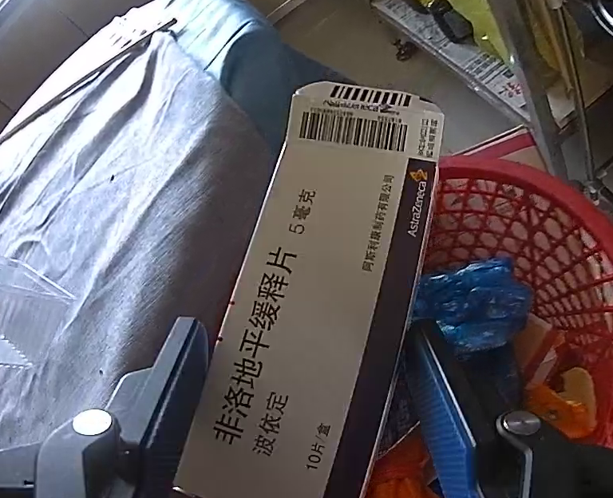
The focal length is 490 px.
[request] So which is further, point (309,456) or point (300,134)?
[reply] point (300,134)
[request] Could you figure out which of point (160,253) and the white flat cardboard medicine box seen at (325,300) is farther away?
[reply] point (160,253)
[request] Between point (309,456) and the white flat cardboard medicine box seen at (325,300), how far is it?
[reply] The distance is about 3.9 centimetres.
[request] Please report the distance between the lens and point (211,276).
[reply] The depth is 27.8 centimetres.
[request] Determine whether point (371,223) is located at a distance greater than 20 centimetres from the camera.
[reply] No
[request] How far does the camera sit from point (87,156)?
[reply] Estimated at 43.9 centimetres.
